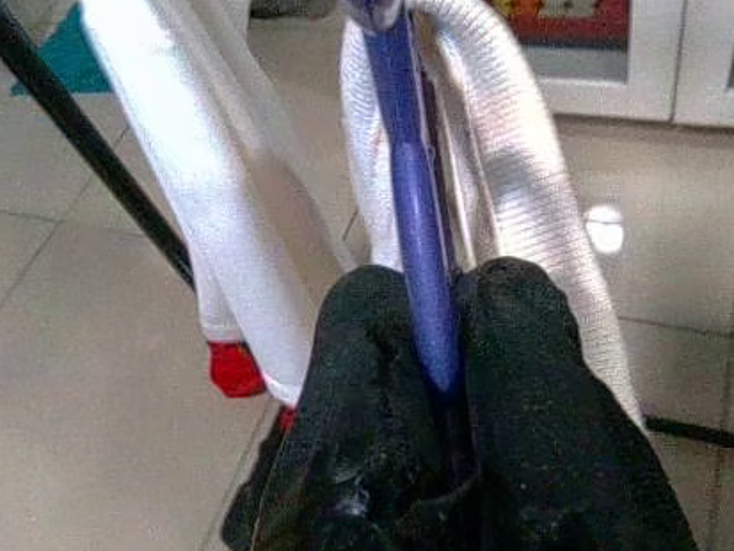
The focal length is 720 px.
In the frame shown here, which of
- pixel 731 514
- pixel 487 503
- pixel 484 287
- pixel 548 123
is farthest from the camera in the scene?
pixel 731 514

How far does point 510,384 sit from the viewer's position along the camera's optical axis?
0.224ft

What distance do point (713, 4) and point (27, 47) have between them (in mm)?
758

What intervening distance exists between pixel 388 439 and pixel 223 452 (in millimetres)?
916

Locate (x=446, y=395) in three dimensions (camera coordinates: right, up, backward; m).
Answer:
(0.008, -0.012, -0.074)

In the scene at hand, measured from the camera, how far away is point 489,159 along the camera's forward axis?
0.12m

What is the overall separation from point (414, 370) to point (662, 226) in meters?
0.98

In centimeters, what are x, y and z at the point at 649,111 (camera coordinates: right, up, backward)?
(40.6, 23.6, -100.9)

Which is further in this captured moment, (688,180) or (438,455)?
(688,180)

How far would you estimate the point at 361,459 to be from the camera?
0.06m

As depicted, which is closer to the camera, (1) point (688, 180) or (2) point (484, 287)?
(2) point (484, 287)

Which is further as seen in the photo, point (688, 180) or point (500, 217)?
point (688, 180)

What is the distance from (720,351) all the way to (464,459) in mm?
902

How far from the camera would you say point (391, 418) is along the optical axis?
0.07 m

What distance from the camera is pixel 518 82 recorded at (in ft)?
0.36

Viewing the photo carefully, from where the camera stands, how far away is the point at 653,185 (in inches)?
39.54

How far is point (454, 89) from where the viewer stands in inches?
4.47

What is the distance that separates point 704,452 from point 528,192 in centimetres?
81.5

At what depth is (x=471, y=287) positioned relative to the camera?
3.32 inches

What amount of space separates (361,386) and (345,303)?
16mm

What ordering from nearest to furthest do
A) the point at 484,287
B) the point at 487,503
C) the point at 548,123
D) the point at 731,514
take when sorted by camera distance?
the point at 487,503 < the point at 484,287 < the point at 548,123 < the point at 731,514

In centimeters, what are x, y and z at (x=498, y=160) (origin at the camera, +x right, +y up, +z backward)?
(2.1, 1.8, -11.5)

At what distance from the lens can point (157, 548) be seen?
0.88 meters
